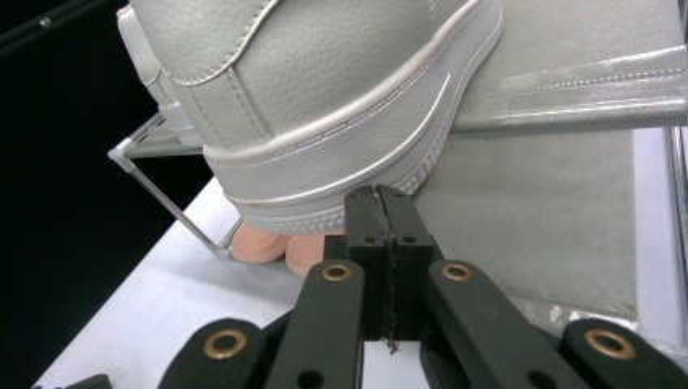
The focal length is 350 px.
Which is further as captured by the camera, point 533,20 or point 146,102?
point 146,102

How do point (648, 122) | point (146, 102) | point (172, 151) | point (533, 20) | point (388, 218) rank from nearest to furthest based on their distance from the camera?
point (388, 218)
point (648, 122)
point (533, 20)
point (172, 151)
point (146, 102)

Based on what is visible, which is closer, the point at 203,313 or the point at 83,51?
the point at 203,313

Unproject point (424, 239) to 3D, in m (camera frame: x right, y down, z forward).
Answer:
(0.018, 0.010, 0.080)

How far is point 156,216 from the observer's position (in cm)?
118.9

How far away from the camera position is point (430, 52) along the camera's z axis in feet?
0.436

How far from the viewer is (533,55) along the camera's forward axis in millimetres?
175

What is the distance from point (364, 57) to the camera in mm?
108

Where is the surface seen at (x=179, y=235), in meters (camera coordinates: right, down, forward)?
(-0.268, 0.069, 0.575)

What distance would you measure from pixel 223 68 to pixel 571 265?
0.285 m

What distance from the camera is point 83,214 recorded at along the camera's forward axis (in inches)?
40.76

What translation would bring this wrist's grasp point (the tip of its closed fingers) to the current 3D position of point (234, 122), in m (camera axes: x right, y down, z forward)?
(-0.050, -0.034, 0.022)

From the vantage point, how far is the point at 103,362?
17.36 inches

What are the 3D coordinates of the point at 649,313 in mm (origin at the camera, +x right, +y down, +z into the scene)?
(203, 79, 232)

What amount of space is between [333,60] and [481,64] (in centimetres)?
10.8

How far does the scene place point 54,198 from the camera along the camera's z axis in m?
0.980

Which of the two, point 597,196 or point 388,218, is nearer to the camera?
point 388,218

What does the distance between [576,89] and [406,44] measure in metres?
0.076

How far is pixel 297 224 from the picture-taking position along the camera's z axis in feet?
0.531

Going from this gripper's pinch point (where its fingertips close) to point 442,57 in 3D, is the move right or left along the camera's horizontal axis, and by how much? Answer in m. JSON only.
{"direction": "right", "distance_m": 0.031}

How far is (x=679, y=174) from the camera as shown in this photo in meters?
0.289

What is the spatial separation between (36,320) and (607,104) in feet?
4.313

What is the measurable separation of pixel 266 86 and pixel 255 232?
1.057 feet

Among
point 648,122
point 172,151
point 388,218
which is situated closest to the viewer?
point 388,218

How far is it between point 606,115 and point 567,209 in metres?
0.216

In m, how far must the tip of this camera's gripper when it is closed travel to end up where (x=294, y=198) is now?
0.043

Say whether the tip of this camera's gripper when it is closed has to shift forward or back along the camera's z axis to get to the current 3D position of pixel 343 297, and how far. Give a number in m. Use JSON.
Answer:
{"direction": "back", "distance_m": 0.048}
